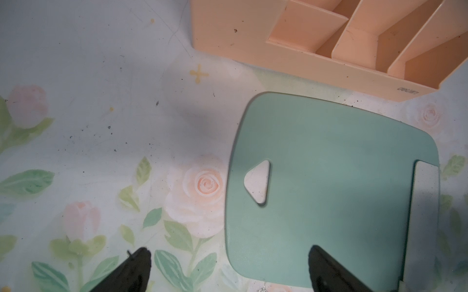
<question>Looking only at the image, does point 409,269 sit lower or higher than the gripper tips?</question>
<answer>Point 409,269 is lower in the image.</answer>
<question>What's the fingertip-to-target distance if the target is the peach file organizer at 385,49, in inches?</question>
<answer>11.5 inches from the fingertips.</answer>
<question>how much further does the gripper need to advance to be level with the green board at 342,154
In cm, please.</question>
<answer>Estimated 15.0 centimeters.</answer>
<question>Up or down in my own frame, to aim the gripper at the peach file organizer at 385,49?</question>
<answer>It's up.</answer>
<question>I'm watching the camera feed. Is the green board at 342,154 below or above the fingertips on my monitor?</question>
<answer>In the picture, the green board at 342,154 is above the fingertips.</answer>
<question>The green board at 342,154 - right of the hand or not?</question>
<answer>Yes</answer>
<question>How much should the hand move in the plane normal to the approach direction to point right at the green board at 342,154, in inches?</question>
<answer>Go 6.5 inches to the right and 1.1 inches down.</answer>
